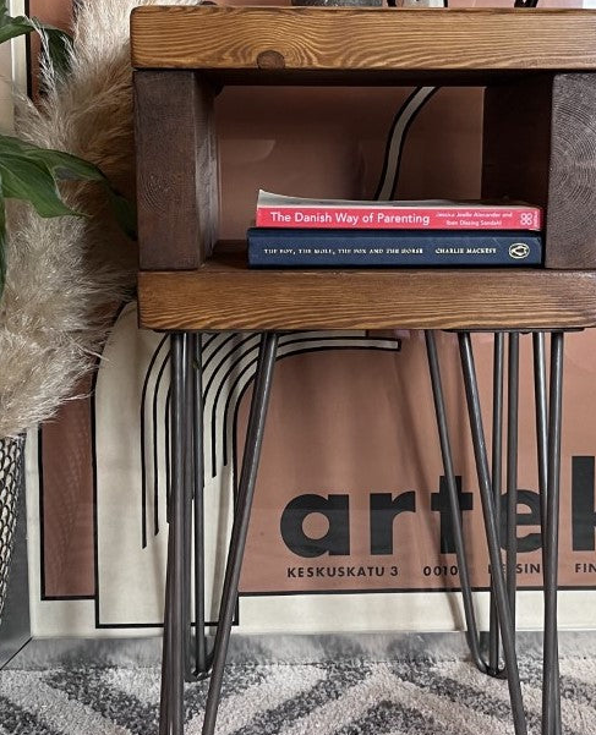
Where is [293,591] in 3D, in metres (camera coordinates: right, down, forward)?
(-0.01, 0.31, 1.31)

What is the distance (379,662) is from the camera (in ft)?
4.27

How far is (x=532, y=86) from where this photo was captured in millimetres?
985

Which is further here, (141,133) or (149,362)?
(149,362)

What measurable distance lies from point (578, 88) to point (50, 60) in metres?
0.58

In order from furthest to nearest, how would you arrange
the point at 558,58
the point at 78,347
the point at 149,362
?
the point at 149,362, the point at 78,347, the point at 558,58

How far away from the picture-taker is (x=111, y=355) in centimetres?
127

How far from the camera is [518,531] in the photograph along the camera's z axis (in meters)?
1.31

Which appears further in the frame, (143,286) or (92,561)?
(92,561)

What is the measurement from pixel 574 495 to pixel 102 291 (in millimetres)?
698

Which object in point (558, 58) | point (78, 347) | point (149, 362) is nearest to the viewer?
point (558, 58)

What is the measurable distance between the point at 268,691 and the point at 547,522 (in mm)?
470

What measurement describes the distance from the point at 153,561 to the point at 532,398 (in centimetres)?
56

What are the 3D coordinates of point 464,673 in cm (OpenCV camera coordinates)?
(22, 40, 126)

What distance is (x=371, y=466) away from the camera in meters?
1.30

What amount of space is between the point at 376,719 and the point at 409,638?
17 cm

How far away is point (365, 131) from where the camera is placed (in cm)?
123

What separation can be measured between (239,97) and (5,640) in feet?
2.56

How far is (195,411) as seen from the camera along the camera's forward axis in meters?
1.17

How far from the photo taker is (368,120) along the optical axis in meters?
1.23

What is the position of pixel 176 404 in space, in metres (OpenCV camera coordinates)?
(-0.12, 0.04, 0.95)

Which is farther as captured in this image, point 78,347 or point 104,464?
point 104,464

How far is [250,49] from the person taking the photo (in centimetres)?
87
